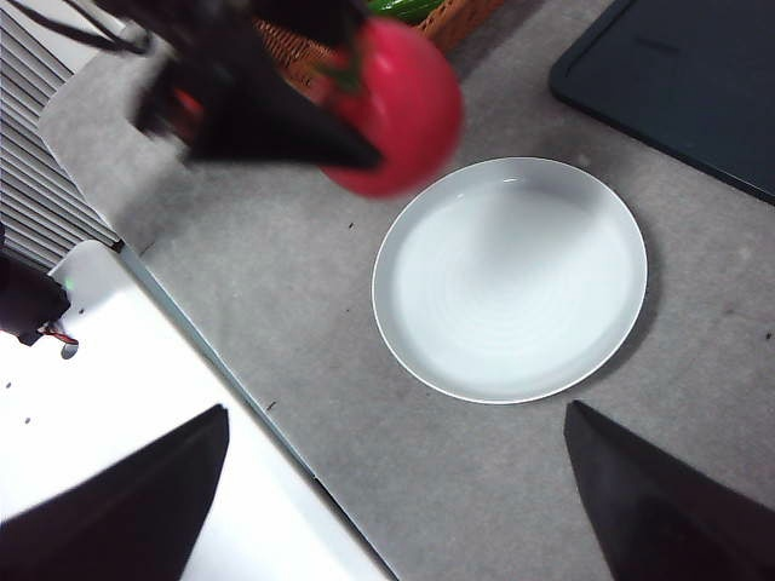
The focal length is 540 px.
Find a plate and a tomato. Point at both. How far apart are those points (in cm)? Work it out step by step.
Plate: pixel (510, 279), depth ≈ 38.5 cm
Tomato: pixel (405, 105), depth ≈ 22.9 cm
Difference across the image ≈ 10.4 cm
Depth difference = 38.5 − 22.9 = 15.6 cm
Distance = √(difference across the image² + depth difference²) = √(10.4² + 15.6²) = 18.7 cm
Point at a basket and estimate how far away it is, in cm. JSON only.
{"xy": [451, 23], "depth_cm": 45.7}
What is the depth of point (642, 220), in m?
0.373
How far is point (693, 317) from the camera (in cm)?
33.7
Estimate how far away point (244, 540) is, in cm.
37.2
